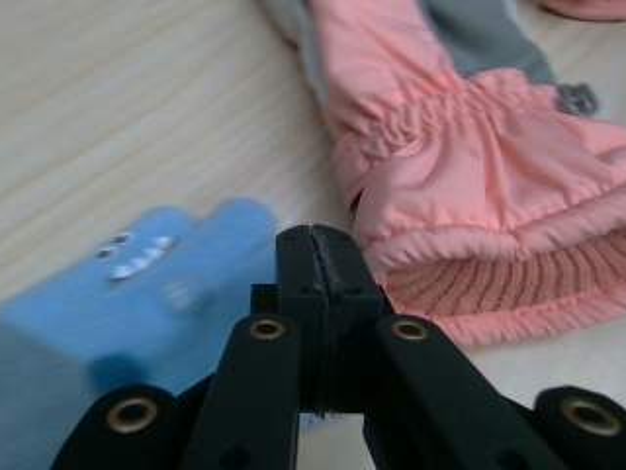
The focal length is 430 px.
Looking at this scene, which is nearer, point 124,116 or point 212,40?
point 124,116

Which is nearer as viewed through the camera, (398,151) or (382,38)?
(398,151)

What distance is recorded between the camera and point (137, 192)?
0.145 m

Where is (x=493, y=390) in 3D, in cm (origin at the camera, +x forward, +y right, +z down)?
(5.9, 2.4, 2.1)

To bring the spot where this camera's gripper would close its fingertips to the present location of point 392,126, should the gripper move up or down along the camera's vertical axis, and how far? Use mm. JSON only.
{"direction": "up", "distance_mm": 39}

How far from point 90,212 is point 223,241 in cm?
4.7

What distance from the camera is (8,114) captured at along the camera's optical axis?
15.6 cm

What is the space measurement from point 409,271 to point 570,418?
0.053 metres

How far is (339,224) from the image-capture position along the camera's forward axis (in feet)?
0.488

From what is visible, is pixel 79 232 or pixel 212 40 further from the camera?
pixel 212 40

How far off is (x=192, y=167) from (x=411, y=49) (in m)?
0.085

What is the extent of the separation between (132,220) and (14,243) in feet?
0.125

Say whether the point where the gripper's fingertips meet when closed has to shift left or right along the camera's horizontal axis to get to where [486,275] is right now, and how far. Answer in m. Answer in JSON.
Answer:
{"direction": "right", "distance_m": 0.044}

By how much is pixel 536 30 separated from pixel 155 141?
0.193 metres

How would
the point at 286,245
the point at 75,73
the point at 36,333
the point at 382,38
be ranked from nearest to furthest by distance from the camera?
the point at 286,245, the point at 36,333, the point at 382,38, the point at 75,73

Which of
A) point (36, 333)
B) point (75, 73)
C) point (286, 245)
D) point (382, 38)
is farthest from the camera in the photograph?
point (75, 73)

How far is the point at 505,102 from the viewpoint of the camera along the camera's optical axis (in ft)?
0.415

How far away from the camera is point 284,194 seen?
0.497ft

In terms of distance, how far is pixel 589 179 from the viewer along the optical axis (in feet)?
0.333

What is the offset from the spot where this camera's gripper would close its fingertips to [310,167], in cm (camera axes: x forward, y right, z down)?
(4.5, 0.0, -3.3)

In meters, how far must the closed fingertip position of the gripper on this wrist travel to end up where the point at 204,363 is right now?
0.042

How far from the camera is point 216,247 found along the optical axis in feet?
0.451

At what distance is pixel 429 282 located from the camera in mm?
112

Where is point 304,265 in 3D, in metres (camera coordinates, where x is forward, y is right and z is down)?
(0.087, -0.002, 0.006)

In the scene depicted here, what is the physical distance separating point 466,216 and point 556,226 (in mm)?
19

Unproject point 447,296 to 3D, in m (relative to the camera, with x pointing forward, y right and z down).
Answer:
(0.112, 0.034, 0.016)

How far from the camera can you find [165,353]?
11.9cm
